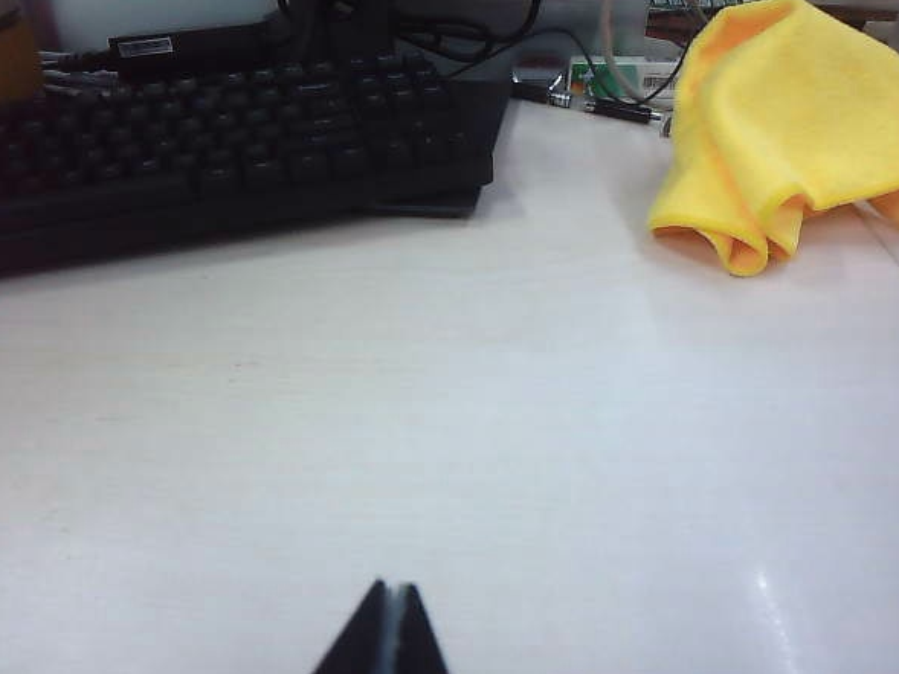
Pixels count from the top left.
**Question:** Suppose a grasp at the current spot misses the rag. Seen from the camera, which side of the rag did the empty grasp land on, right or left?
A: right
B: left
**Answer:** B

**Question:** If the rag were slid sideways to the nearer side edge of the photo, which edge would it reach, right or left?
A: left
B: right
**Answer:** B

